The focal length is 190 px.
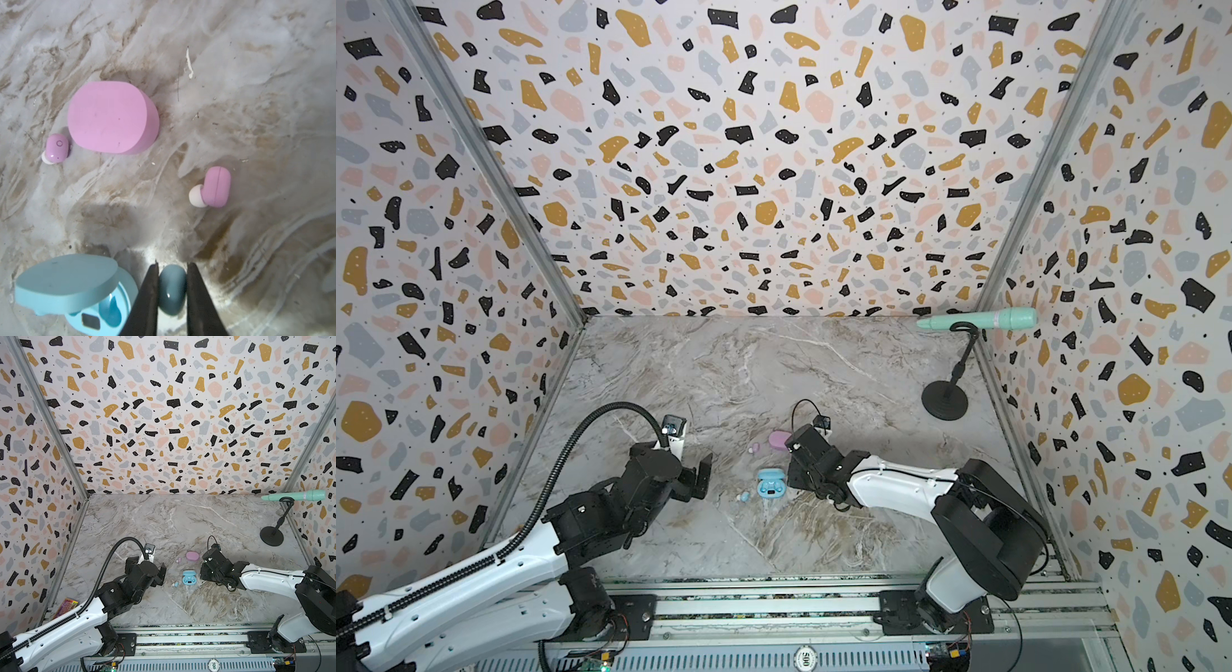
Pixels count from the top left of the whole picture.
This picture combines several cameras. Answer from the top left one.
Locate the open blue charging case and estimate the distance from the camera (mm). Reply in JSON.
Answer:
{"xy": [67, 281], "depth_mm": 103}

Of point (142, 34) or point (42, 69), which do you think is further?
point (42, 69)

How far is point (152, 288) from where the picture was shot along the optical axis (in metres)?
0.076

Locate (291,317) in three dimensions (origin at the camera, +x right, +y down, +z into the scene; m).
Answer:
(0.066, 0.074, 0.099)

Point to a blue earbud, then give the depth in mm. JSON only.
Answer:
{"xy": [172, 290], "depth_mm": 85}

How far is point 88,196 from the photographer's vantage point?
0.150 metres

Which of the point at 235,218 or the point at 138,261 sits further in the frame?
the point at 138,261

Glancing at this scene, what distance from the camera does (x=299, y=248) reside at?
98 millimetres

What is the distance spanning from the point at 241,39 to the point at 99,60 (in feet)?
0.337

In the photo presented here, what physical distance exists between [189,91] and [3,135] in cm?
18.8

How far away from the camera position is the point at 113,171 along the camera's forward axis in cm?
14.1

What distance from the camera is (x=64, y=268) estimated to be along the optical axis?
0.114 meters

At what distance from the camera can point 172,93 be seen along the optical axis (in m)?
0.123

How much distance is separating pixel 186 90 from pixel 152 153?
0.044 meters

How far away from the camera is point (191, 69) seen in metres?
0.119

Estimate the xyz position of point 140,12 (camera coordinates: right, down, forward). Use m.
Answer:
(-0.020, -0.103, 0.133)

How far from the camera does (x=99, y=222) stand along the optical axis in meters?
0.146

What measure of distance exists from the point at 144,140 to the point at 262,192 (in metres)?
0.072
